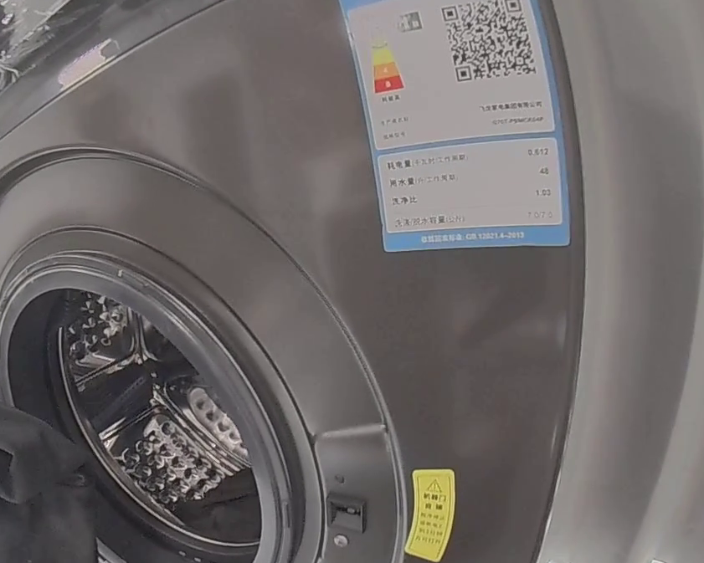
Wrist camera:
[request] Can you tell how far the point at (380, 500) is from the camera? Round it. Tell me briefly.
[reply] Its depth is about 21 centimetres.
[request] Which of the point at (410, 219) and the point at (201, 219) is the camera farther from? Tell me briefly.
[reply] I'd go with the point at (201, 219).
[request] Is the point at (382, 256) more than 9 centimetres from where the picture was taken?
[reply] yes
[request] How far does the camera sit from the point at (110, 14)? Round it. Tell me briefly.
[reply] It's 18 centimetres away.
